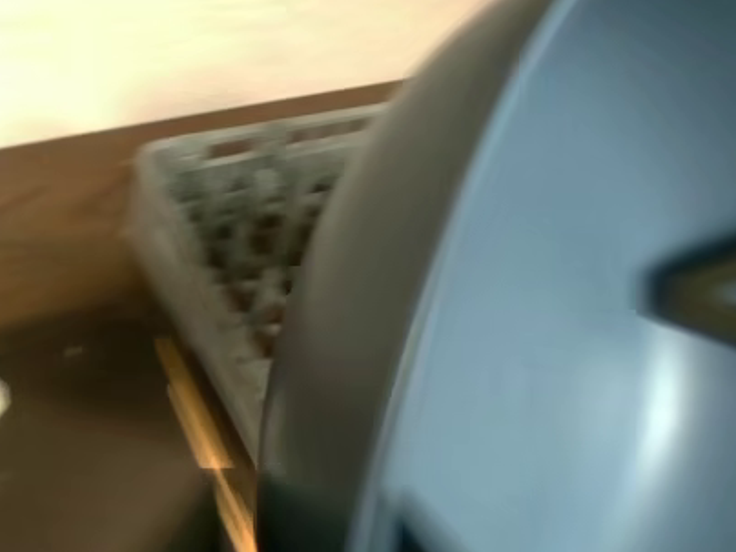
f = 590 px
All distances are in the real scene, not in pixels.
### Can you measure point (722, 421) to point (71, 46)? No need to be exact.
0.59 m

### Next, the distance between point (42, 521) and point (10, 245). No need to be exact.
0.26 m

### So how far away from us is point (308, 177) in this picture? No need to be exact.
0.67 m

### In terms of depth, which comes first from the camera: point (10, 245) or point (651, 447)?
point (651, 447)

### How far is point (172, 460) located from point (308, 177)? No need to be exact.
0.35 m

